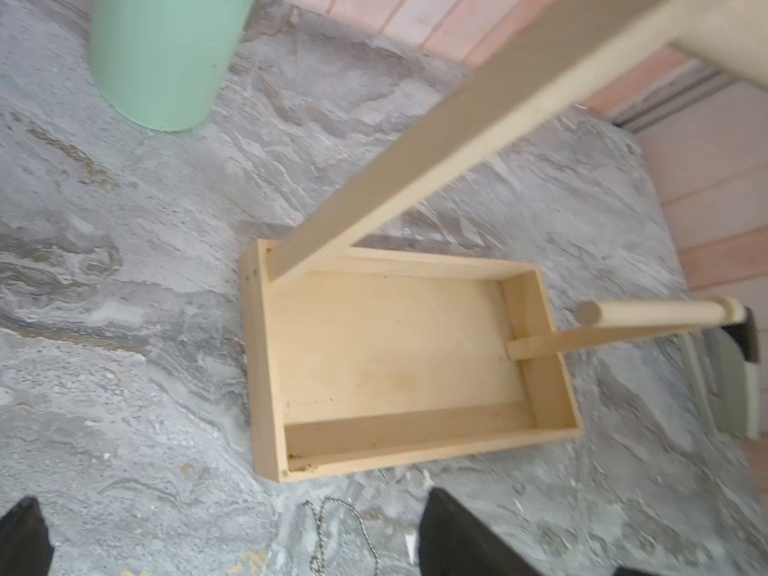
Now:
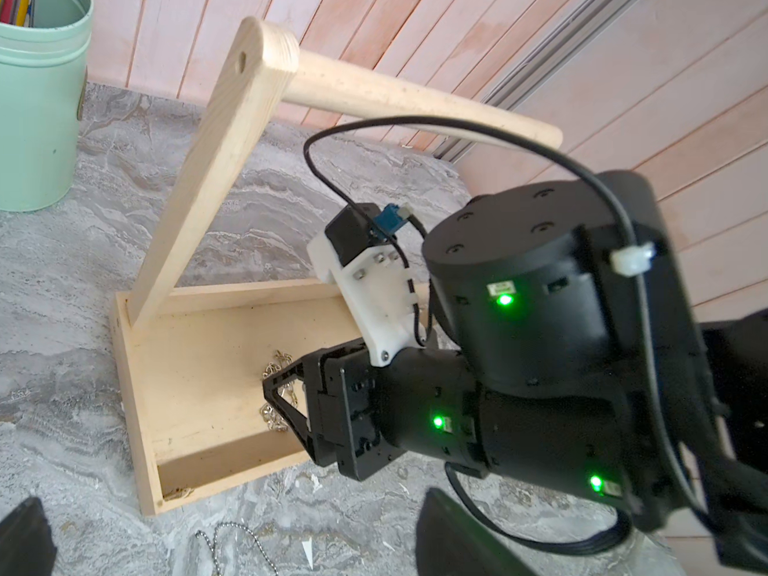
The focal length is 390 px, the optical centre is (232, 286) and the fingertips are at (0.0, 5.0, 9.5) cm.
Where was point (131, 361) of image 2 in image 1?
[267, 315]
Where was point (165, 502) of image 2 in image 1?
[290, 472]
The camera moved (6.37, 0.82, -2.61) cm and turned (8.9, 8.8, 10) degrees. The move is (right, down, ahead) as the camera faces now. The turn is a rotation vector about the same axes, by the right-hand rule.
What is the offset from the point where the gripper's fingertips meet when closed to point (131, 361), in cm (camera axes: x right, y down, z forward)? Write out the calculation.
In image 1: (267, 315)
Lens distortion: small
Corrected for the turn = (267, 315) rotated by (-8.9, -8.8, -10) degrees = (217, 375)
Parallax in x = 217 − 131 = 86 px
Pixels from centre = 217 − 232 = -15 px
Depth = (focal length × move right − pixels from centre × move ahead) / parallax = (390 × 6.37 − (-15) × (-2.61)) / 86 = (2484.3 − 39.15) / 86 = 2445.15 / 86 = 28.4 cm
Right of the camera ≈ -7.3 cm
Down from the camera ≈ 5.1 cm
Offset = (right, down, depth) − fingertips = (-7.3, 5.1, 28.4) − (0.0, 5.0, 9.5) = (-7.3, 0.1, 18.9) cm
Would closing now pinch that exact spot? no
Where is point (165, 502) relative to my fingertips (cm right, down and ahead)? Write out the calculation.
In image 1: (290, 472)
Lens distortion: small
Corrected for the turn = (290, 472) rotated by (-8.9, -8.8, -10) degrees = (271, 539)
Parallax in x = 271 − 165 = 106 px
Pixels from centre = 271 − 232 = 39 px
Depth = (focal length × move right − pixels from centre × move ahead) / parallax = (390 × 6.37 − 39 × (-2.61)) / 106 = (2484.3 − (-101.79)) / 106 = 2586.09 / 106 = 24.4 cm
Right of the camera ≈ -4.1 cm
Down from the camera ≈ 12.6 cm
Offset = (right, down, depth) − fingertips = (-4.1, 12.6, 24.4) − (0.0, 5.0, 9.5) = (-4.1, 7.6, 14.9) cm
Would closing now pinch that exact spot? no
